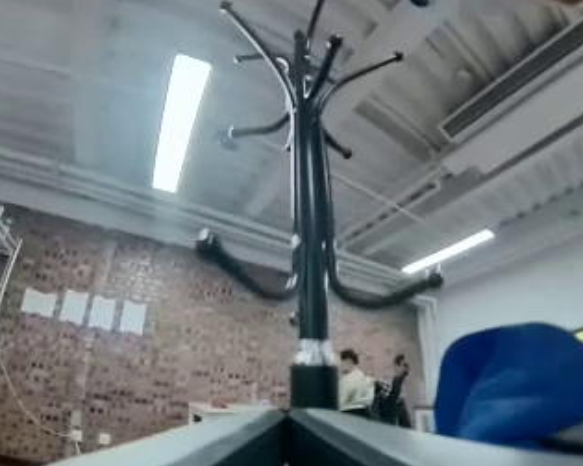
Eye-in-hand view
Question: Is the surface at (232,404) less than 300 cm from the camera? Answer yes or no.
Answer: Yes.

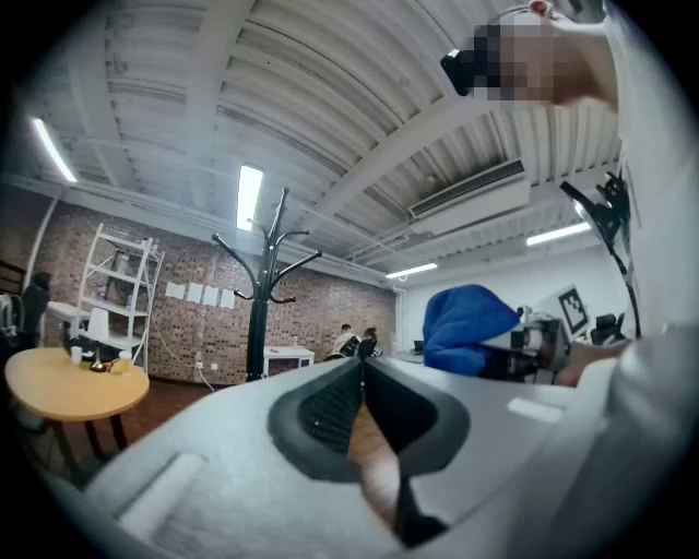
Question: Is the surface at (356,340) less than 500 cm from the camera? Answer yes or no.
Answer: Yes.

